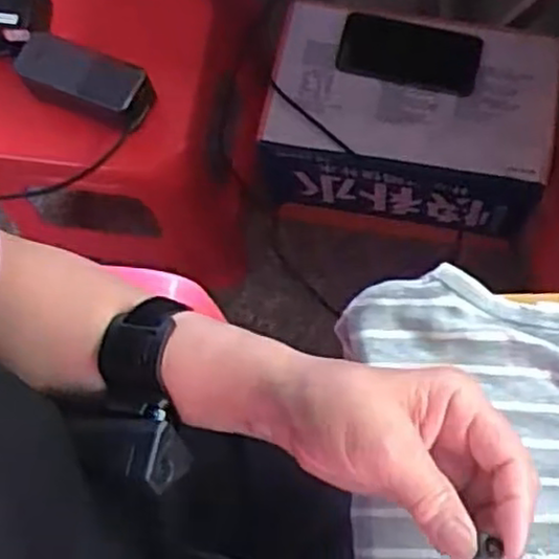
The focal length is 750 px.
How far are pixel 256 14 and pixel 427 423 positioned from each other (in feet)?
2.436

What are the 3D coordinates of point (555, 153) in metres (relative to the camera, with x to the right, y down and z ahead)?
(0.307, -0.140, 0.813)

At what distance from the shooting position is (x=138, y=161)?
0.802 m

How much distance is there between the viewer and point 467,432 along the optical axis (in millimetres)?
332

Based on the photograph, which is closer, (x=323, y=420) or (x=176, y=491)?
(x=323, y=420)

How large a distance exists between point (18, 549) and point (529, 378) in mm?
263

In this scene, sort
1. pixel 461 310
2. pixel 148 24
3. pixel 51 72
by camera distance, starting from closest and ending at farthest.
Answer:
pixel 461 310, pixel 51 72, pixel 148 24

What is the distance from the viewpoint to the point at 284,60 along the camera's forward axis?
0.884 meters

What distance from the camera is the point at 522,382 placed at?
1.318 feet

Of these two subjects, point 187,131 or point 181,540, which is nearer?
point 181,540

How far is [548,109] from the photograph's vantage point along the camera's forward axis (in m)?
0.838

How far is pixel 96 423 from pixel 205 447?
9.5 cm

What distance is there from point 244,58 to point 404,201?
0.946 feet

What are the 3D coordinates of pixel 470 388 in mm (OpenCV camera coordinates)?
(87, 50, 336)

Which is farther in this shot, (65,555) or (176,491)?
(176,491)

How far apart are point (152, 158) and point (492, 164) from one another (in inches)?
14.58

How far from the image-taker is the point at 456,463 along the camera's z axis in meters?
0.345

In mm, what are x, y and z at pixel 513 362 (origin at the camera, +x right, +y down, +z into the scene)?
(130, 46, 408)

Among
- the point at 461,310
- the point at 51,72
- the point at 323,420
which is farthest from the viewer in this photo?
the point at 51,72

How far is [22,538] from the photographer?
0.317 meters

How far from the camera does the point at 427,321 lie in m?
0.416

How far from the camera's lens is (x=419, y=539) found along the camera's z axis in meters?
0.386

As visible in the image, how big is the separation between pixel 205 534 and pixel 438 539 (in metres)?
0.182
